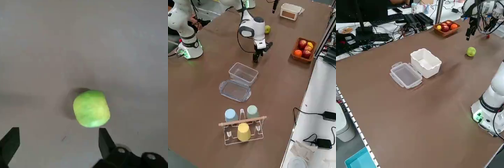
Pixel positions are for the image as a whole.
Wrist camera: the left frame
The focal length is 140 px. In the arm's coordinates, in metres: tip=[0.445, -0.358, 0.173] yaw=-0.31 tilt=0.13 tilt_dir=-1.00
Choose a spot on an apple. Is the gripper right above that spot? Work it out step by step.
Apple: at (91, 108)
Going straight down, the gripper lands at: (57, 92)
Gap right in the picture ≈ 0.066 m
Gap up in the picture ≈ -0.018 m
Picture right, in the arm's axes = (cos(yaw), sin(yaw)) = (cos(-0.31), sin(-0.31)) = (0.952, -0.305)
Picture up, in the arm's axes = (-sin(yaw), cos(yaw)) = (0.305, 0.952)
Move = gap right × picture right + gap up × picture up = 0.066 × (0.952, -0.305) + (-0.018) × (0.305, 0.952) = (0.057, -0.037) m
New position = tip + move = (0.445, -0.358) + (0.057, -0.037) = (0.502, -0.395) m
Length of the move = √(0.057² + (-0.037)²) = 0.068 m
Lined up (within 0.02 m)? 0.068 ≥ 0.02, so no
